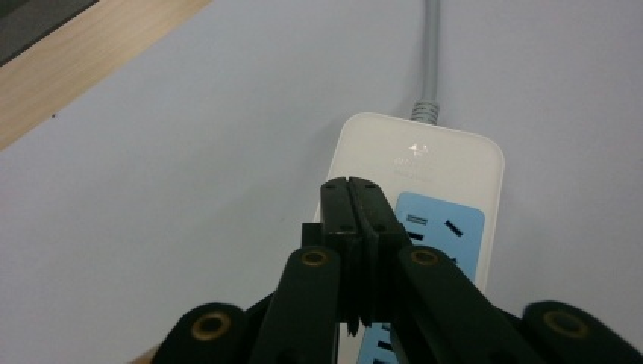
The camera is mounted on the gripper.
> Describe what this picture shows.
A black robot gripper is positioned over a white power strip with blue socket panels and a grey cord, lying on a pale surface with a wood-coloured edge at the upper left.
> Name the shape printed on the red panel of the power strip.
The power strip's panel is blue, not red, and it has socket slots on it.
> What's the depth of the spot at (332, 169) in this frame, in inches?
5.7 inches
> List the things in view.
A black gripper, a white and blue power strip, its grey cord, a pale surface and a wood-coloured edge are in view.
